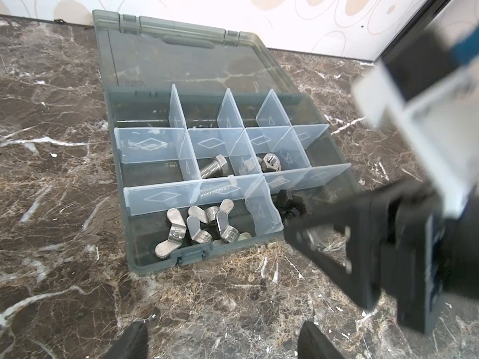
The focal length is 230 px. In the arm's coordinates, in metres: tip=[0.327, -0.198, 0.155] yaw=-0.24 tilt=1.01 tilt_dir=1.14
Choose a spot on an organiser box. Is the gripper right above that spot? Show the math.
Organiser box: at (151, 265)
Going straight down, the gripper lands at: (175, 339)
Offset right in the picture: about -0.031 m
Offset up in the picture: about 0.051 m
Picture right, in the arm's axes = (cos(yaw), sin(yaw)) = (cos(-0.24), sin(-0.24)) = (0.971, -0.238)
Picture up, in the arm's axes = (-sin(yaw), cos(yaw)) = (0.238, 0.971)
Move = offset right * picture right + offset up * picture up = -0.031 * (0.971, -0.238) + 0.051 * (0.238, 0.971) = (-0.018, 0.057) m
Target = tip + move = (0.327, -0.198) + (-0.018, 0.057) = (0.309, -0.141) m
Distance to move = sqrt((-0.018)^2 + 0.057^2) = 0.060 m
Lined up (within 0.02 m)? 0.060 >= 0.02, so no
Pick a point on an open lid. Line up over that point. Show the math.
Open lid: at (180, 60)
Going straight down, the gripper lands at: (175, 339)
Offset right in the picture: about -0.031 m (as if seen from straight overhead; perspective puts the point's pixel right of the landing spot)
Offset up in the picture: about 0.384 m
Picture right, in the arm's axes = (cos(yaw), sin(yaw)) = (cos(-0.24), sin(-0.24)) = (0.971, -0.238)
Picture up, in the arm's axes = (-sin(yaw), cos(yaw)) = (0.238, 0.971)
Move = offset right * picture right + offset up * picture up = -0.031 * (0.971, -0.238) + 0.384 * (0.238, 0.971) = (0.061, 0.380) m
Target = tip + move = (0.327, -0.198) + (0.061, 0.380) = (0.388, 0.182) m
Distance to move = sqrt(0.061^2 + 0.380^2) = 0.385 m
Already lined up (within 0.02 m)? 0.385 >= 0.02, so no
